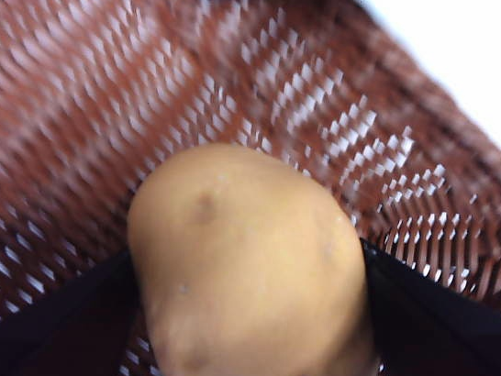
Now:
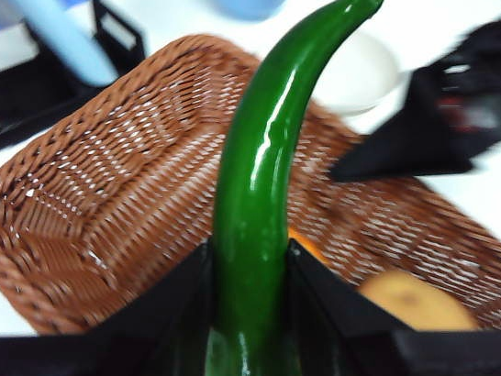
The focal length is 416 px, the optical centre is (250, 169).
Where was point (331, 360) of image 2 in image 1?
on the gripper
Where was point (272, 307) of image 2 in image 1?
moved
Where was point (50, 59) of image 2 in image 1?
out of view
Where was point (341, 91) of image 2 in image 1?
out of view
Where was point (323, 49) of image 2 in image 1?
moved
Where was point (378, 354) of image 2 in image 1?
on the gripper
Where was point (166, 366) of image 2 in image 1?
on the gripper
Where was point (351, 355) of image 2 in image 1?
on the gripper
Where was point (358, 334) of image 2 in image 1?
on the gripper
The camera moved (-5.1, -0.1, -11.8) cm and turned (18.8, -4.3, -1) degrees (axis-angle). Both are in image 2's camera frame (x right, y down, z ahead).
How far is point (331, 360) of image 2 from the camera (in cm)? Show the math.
In image 1: it moves with the camera, so can't triangulate
Estimated depth ≈ 8.5 cm
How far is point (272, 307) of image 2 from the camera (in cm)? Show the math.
In image 1: it moved, so can't triangulate
Estimated depth ≈ 11.3 cm
